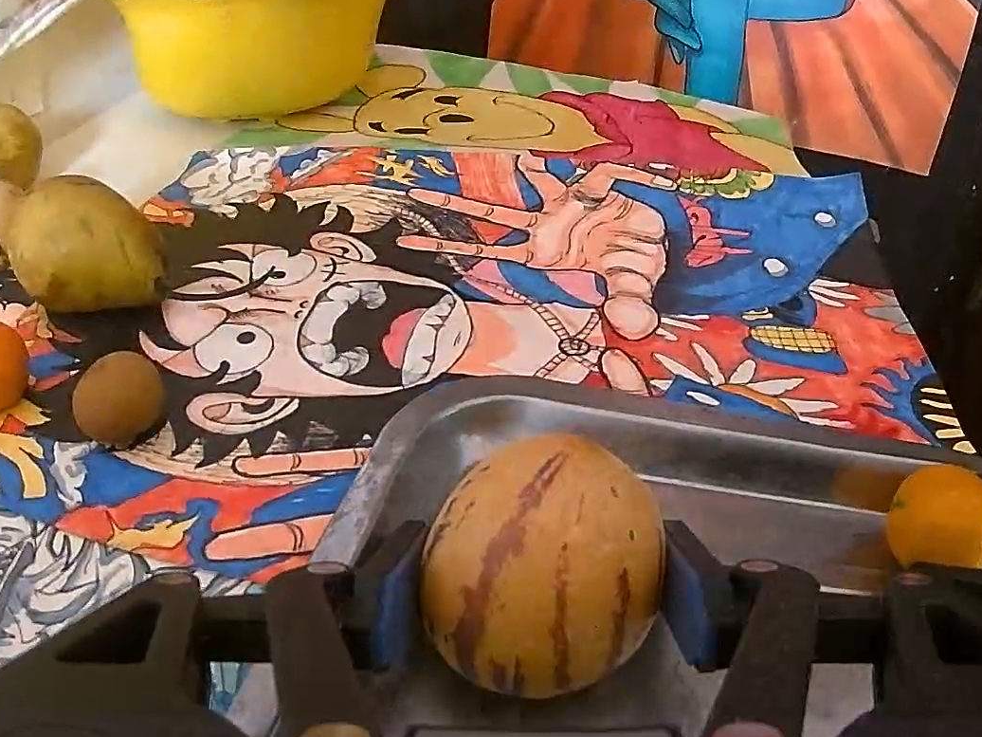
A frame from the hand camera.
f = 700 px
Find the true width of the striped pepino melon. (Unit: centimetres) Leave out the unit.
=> 4.5
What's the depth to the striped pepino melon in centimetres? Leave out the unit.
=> 11.7
